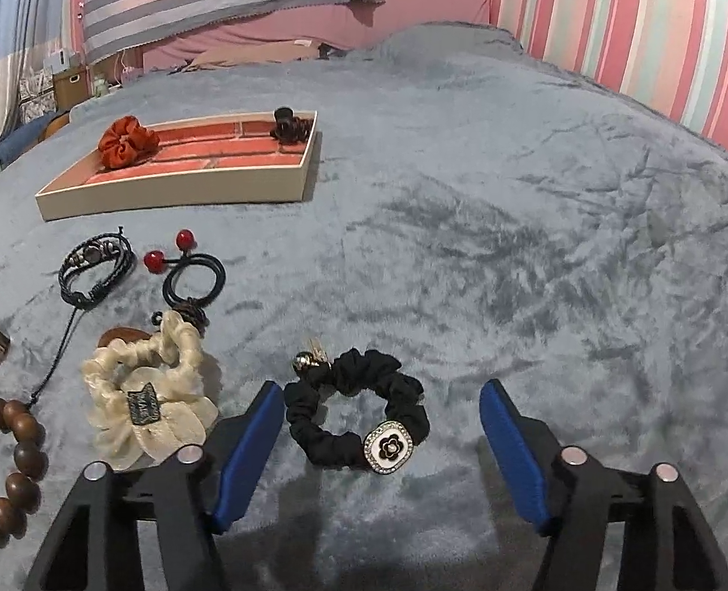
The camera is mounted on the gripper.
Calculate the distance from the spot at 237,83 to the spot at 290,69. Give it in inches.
12.1 inches
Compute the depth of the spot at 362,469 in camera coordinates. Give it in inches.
5.6 inches
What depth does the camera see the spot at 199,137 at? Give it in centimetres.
45.8 centimetres
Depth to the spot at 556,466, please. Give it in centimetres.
6.8 centimetres
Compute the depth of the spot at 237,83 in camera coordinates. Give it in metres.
0.840 metres
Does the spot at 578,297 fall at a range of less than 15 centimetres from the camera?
nope
